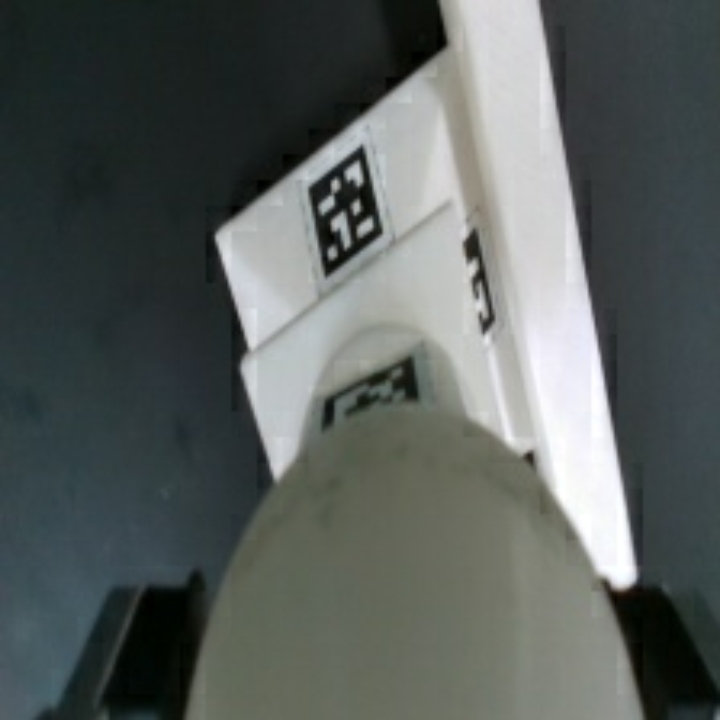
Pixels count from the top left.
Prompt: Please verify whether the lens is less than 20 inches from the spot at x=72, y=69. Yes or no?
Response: yes

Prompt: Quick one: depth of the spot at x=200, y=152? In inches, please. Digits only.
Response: 6.8

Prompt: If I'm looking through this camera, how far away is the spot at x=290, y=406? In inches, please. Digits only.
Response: 6.1

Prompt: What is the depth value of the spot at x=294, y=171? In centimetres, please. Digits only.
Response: 16.2

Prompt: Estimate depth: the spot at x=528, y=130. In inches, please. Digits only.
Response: 5.7

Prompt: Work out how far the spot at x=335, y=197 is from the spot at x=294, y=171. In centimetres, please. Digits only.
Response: 1.4

